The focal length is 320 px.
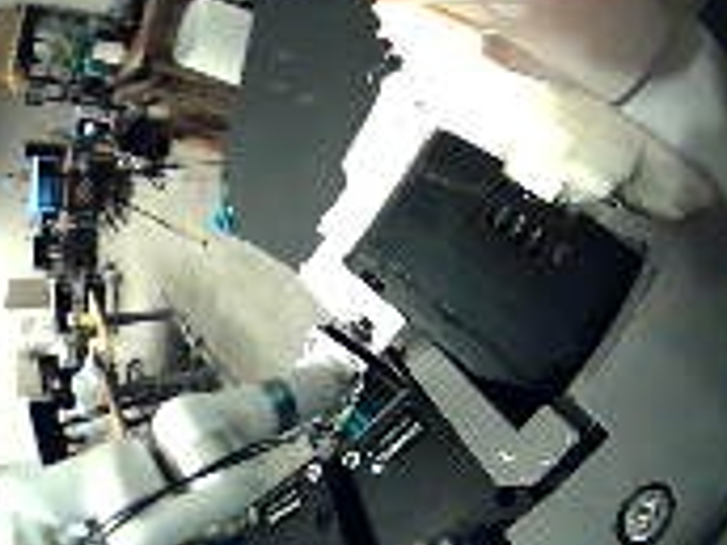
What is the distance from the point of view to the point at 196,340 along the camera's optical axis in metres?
2.156

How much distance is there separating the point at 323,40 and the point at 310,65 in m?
0.051

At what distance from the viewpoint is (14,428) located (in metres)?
3.719

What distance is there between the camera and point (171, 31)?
0.902m

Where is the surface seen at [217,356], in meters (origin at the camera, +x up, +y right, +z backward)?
(-0.621, -0.975, -2.058)

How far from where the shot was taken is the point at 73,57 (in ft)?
2.362

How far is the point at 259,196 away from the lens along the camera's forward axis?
1.961ft

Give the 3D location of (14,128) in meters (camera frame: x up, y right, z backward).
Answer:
(2.247, -5.257, -2.628)

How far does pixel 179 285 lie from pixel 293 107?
234.8cm

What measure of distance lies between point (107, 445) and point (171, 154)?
2.932 metres

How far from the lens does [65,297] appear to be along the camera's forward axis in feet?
9.978

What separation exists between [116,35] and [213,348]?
2046 mm

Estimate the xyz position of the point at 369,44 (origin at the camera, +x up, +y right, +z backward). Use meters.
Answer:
(0.341, 0.034, -0.429)

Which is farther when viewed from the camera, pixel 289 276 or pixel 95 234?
pixel 95 234

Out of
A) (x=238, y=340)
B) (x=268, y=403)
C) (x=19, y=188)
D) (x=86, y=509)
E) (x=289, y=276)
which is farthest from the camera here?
(x=19, y=188)

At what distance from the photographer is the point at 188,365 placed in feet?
7.592

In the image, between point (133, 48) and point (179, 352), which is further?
point (179, 352)

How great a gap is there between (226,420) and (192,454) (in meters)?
0.072

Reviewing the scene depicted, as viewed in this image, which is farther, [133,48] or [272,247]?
[133,48]

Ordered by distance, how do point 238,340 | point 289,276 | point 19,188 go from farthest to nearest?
point 19,188 > point 238,340 > point 289,276

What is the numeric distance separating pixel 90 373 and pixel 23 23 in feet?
7.382

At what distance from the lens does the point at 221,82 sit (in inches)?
45.67

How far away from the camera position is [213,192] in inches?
79.18
